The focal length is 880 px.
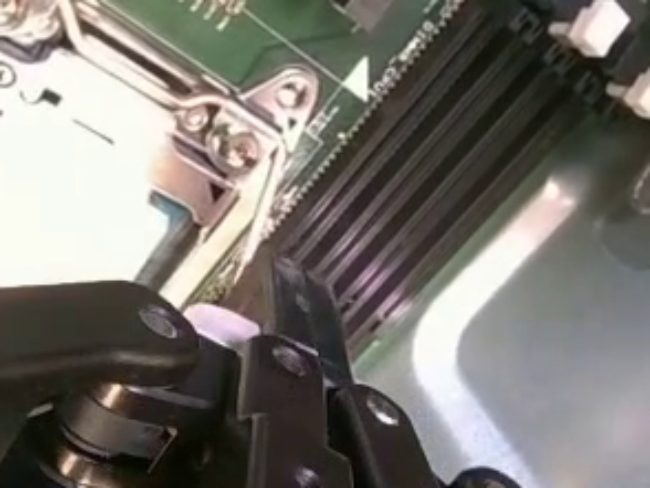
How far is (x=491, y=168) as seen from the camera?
7.16 inches

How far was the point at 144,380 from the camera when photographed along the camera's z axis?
4.02 inches

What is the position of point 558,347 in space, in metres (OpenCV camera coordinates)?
(0.047, 0.021, 0.180)

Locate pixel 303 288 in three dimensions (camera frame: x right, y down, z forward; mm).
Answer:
(-4, 8, 148)

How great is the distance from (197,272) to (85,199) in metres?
0.030

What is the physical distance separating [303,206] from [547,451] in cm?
6.7

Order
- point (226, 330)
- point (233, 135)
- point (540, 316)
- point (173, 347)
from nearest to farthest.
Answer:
point (173, 347) < point (226, 330) < point (233, 135) < point (540, 316)

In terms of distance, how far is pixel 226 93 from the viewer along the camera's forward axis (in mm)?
149

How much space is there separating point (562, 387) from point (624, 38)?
2.59 inches

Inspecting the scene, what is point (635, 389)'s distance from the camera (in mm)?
165

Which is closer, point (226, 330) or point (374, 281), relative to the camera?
point (226, 330)

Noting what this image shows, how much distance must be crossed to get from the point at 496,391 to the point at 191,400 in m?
0.095

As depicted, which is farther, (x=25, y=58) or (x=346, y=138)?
(x=346, y=138)

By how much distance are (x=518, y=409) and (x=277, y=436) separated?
3.79 inches

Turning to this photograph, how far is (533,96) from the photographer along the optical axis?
17.4 centimetres

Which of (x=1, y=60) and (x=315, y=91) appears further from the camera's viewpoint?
(x=315, y=91)

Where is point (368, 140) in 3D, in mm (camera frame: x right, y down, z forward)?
(8, -19, 165)

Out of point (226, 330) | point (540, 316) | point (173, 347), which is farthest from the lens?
point (540, 316)

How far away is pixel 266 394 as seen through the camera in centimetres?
10.5

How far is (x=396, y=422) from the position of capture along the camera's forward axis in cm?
12.5

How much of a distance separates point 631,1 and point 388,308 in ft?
0.249

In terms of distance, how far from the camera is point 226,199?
158 mm

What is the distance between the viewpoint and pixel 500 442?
7.03 inches
